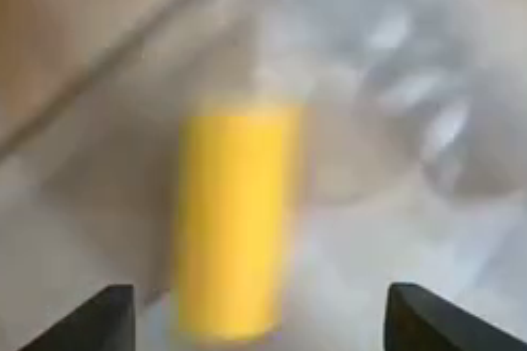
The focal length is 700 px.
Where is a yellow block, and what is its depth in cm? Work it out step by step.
Position in the image: (235, 220)
Endpoints: (222, 345), (246, 94)
Size in the image = √((246 − 222)² + (345 − 94)²) = 252 px
Actual size ≈ 7.6 cm
Depth = focal length × actual size ÷ size in the image = 700 × 7.6 ÷ 252 = 21.1 cm
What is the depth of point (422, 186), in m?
0.217
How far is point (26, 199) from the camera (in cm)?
21.7
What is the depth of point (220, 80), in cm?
21.0
